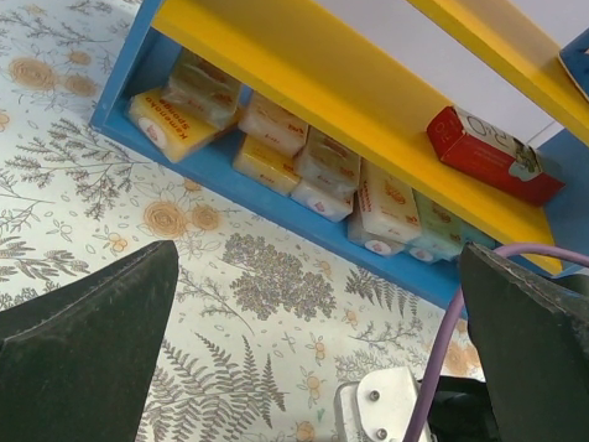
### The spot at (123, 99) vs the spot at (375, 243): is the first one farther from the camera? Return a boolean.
False

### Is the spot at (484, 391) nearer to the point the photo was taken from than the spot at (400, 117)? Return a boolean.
True

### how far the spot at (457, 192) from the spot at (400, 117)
9.8 cm.

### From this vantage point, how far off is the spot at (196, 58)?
47.1 cm.

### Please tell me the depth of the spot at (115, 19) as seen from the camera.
55.1 cm.

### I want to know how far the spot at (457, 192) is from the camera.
48.1 cm.

